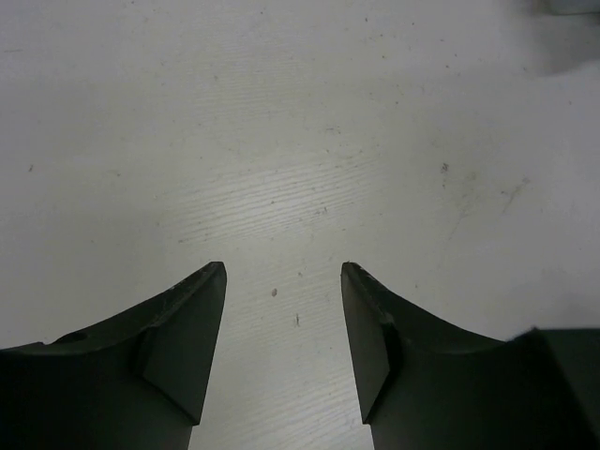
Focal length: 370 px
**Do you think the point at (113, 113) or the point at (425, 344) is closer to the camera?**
The point at (425, 344).

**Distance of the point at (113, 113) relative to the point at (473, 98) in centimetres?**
33.4 cm.

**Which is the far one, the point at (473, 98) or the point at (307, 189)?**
The point at (473, 98).

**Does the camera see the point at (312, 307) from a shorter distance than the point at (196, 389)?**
No.

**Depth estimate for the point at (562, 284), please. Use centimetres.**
35.9 cm.

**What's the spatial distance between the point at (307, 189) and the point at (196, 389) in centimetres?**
20.8 cm.

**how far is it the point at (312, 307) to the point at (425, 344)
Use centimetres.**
22.1 cm.

